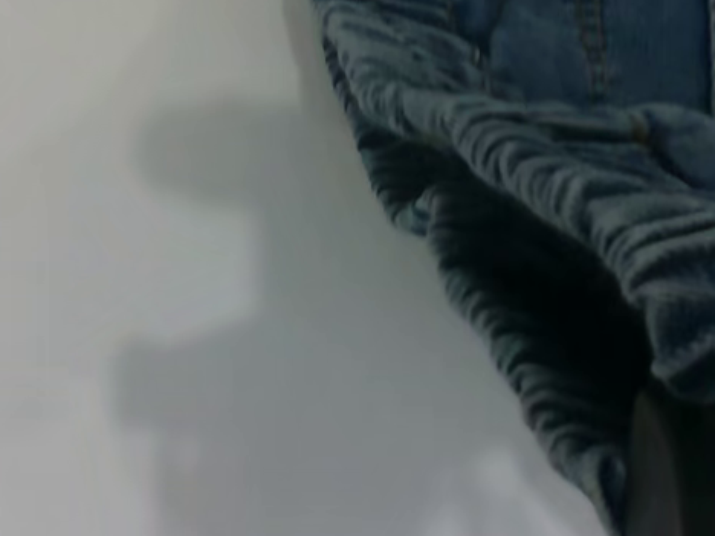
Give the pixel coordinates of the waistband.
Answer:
(546, 176)

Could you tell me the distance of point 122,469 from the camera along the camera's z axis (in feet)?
0.95

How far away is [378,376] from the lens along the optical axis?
0.963 ft

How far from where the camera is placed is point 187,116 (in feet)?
0.95

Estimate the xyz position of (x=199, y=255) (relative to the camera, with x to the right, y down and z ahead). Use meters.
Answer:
(-0.049, -0.004, 0.291)

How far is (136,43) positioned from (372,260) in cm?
9.9

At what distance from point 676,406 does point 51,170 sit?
224mm

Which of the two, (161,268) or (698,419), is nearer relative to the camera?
(698,419)

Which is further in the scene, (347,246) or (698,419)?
(347,246)

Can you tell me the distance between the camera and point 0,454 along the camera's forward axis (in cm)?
28.8

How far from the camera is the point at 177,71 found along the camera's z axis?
0.953 ft

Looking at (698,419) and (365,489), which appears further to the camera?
(365,489)

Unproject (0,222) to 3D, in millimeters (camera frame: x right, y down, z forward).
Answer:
(-108, -14, 287)

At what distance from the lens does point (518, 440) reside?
0.30 m

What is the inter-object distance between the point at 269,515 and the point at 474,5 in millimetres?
168

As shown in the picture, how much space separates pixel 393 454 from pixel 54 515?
0.343 ft

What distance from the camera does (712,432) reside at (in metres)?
0.11

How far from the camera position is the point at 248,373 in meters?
0.29
